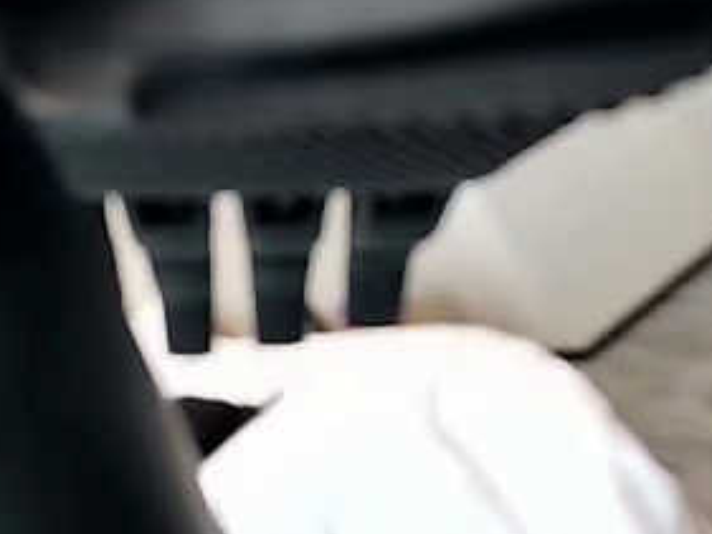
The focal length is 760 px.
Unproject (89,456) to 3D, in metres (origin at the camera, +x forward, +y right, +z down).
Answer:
(0.073, -0.027, 0.019)

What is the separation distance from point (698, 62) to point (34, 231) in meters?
0.058

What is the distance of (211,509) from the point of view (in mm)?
91

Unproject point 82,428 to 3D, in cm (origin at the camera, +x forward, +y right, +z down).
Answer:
(7.2, -2.7, 1.6)

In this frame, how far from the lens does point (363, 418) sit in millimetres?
766

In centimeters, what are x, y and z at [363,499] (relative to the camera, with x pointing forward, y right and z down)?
(71.5, 0.7, 22.3)

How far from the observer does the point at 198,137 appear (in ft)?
0.234

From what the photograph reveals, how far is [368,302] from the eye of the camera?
0.430ft

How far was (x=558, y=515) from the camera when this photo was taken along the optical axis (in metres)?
0.707

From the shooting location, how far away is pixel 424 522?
0.702m

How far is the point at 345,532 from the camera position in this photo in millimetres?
706

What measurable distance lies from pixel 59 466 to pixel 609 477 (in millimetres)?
720

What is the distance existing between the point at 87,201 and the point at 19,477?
0.029 metres

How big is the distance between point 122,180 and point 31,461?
0.030 meters

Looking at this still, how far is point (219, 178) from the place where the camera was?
8.1 centimetres

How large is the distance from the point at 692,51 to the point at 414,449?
0.696 m

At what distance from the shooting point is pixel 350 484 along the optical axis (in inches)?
28.46
